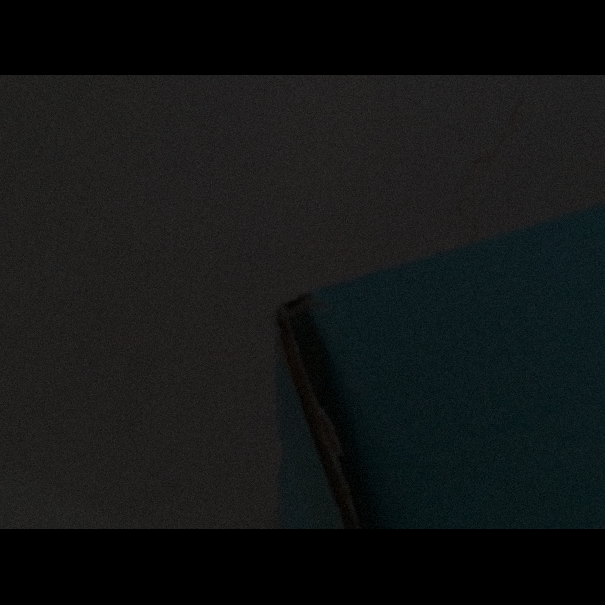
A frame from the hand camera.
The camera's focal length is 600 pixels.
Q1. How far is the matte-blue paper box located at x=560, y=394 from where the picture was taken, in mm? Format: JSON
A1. {"result_mm": 51}

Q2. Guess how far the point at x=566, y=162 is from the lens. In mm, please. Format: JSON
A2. {"result_mm": 232}

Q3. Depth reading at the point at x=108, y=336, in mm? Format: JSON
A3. {"result_mm": 190}

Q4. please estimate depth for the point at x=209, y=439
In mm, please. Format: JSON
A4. {"result_mm": 174}

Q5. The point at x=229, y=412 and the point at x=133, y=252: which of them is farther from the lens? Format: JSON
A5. {"result": "point at x=133, y=252"}

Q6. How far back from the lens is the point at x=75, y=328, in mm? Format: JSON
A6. {"result_mm": 191}

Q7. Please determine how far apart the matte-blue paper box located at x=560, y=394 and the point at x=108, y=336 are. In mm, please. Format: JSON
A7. {"result_mm": 162}

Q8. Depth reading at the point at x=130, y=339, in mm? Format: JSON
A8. {"result_mm": 190}

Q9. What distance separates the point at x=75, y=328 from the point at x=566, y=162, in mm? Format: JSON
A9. {"result_mm": 189}

